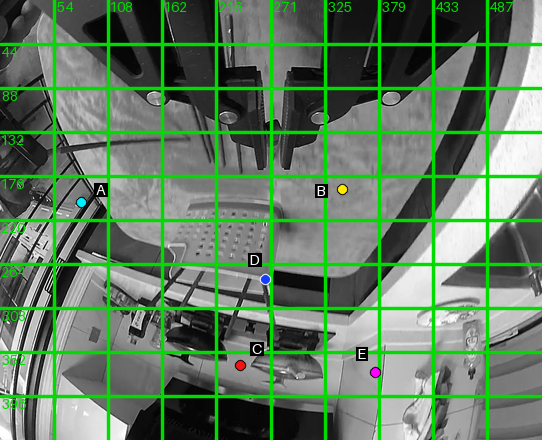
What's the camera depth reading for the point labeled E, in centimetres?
64.6
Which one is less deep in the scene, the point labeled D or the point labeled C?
point labeled D
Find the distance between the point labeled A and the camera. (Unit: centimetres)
99.3
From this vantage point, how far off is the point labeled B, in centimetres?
34.8
